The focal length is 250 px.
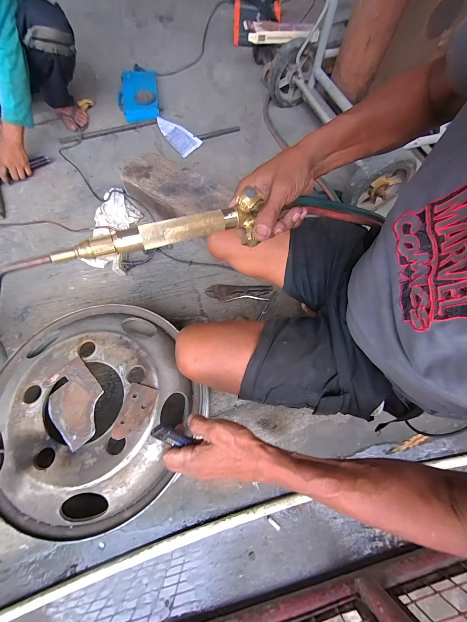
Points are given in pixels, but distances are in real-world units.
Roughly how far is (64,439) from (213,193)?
2.426 ft

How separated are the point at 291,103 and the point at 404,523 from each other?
1.65m

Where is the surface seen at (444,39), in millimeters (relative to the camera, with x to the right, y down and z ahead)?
(614, -788, 716)

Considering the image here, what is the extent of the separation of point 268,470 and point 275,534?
42.7 centimetres

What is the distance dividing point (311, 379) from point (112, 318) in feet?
1.46

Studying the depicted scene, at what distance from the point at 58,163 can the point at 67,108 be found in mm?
305

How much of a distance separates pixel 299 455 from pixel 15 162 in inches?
52.54

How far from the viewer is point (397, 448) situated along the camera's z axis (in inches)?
25.92

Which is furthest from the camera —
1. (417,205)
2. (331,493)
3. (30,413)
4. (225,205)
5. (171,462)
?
(225,205)

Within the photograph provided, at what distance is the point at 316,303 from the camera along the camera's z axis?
0.55 m

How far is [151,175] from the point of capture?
2.648ft

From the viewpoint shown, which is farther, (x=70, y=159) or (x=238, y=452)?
(x=70, y=159)

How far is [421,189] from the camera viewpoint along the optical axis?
0.829 feet

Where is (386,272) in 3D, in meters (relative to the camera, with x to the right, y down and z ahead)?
(0.193, -0.048, 0.312)

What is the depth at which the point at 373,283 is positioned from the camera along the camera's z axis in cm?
34.6

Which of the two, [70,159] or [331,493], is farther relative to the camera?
[70,159]

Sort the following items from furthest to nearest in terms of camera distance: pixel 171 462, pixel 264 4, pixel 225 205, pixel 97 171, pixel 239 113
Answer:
pixel 264 4 → pixel 239 113 → pixel 97 171 → pixel 225 205 → pixel 171 462

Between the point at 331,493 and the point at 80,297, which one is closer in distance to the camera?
the point at 331,493

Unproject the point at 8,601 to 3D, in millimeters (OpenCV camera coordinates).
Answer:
(-469, 607, 514)

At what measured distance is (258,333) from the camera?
1.454 feet

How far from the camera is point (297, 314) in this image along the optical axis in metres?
0.81

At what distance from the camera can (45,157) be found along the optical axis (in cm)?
100.8

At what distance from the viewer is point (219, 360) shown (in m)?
0.42
